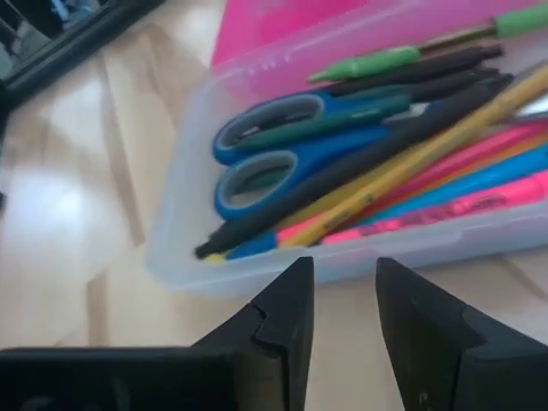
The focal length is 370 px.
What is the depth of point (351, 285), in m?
0.149
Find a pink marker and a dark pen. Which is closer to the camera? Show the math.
Pink marker: at (538, 182), depth ≈ 12.6 cm
Dark pen: at (379, 147), depth ≈ 15.1 cm
Compare the depths: 12.6 < 15.1
Answer: pink marker
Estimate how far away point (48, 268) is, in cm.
24.2
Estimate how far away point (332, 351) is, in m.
0.138
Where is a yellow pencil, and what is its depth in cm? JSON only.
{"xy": [481, 114], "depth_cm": 14.4}
